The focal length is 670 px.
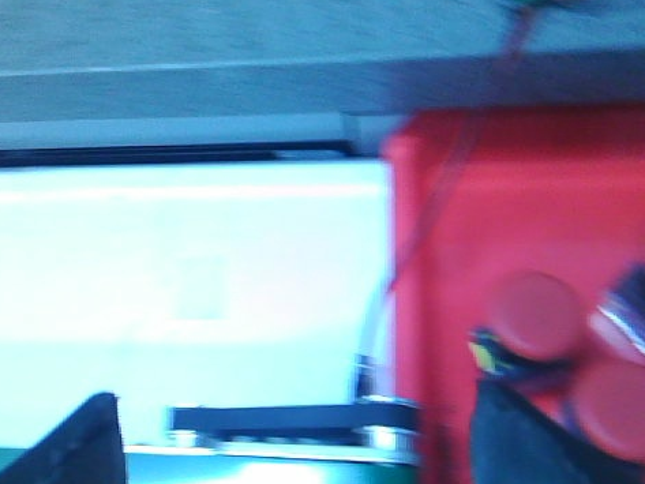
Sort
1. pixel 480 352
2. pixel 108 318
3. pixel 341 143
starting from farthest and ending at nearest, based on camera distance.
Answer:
pixel 341 143 > pixel 108 318 > pixel 480 352

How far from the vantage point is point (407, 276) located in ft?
1.14

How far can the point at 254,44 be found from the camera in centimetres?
34.7

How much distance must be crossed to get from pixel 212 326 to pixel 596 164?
0.776 feet

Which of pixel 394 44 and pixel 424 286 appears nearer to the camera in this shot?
pixel 394 44

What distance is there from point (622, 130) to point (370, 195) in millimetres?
141

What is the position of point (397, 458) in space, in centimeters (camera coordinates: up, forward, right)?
(-8.6, 26.8, 3.0)

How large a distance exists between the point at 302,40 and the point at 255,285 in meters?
0.14

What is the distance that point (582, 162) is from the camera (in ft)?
1.28

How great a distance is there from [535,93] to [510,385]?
0.14 meters

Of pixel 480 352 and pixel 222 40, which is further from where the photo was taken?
pixel 222 40

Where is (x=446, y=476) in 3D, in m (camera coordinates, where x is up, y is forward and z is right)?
(-0.113, 0.327, 0.060)

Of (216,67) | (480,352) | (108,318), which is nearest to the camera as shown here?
(480,352)

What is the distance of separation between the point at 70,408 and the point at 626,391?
27.8 cm

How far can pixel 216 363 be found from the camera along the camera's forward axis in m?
0.37

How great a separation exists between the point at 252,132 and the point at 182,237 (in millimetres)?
79

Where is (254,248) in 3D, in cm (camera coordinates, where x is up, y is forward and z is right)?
(-0.4, 40.1, -4.1)

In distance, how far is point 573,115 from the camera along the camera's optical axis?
37.3 centimetres

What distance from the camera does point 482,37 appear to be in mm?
330

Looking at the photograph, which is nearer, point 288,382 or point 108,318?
point 288,382

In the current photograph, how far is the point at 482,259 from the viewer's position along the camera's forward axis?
1.243 feet

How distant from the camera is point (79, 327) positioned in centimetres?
39.0

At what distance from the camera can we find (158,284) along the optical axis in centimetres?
39.7
